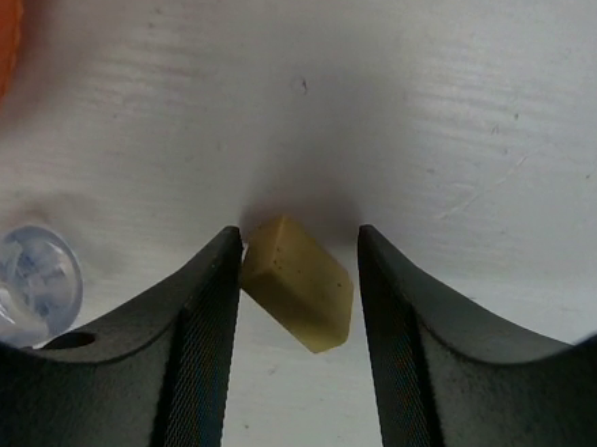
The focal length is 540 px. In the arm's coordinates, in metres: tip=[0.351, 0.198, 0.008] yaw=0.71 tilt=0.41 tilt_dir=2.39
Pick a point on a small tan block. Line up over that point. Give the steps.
Small tan block: at (297, 281)
Spot straight below the gripper: (299, 223)
Offset right in the image ≈ 0.001 m
Offset up in the image ≈ -0.005 m
Image right, in the arm's axes = (cos(yaw), sin(yaw)) = (cos(0.71), sin(0.71)) = (0.758, 0.652)
Image up, in the arm's axes = (-sin(yaw), cos(yaw)) = (-0.652, 0.758)
Move = offset right × image right + offset up × image up = 0.001 × (0.758, 0.652) + (-0.005) × (-0.652, 0.758) = (0.004, -0.003) m
Goal = tip + move = (0.351, 0.198) + (0.004, -0.003) = (0.355, 0.195) m
Distance to move = √(0.004² + (-0.003)²) = 0.005 m
Lined up before moving (within 0.02 m)? 0.005 < 0.02, so yes
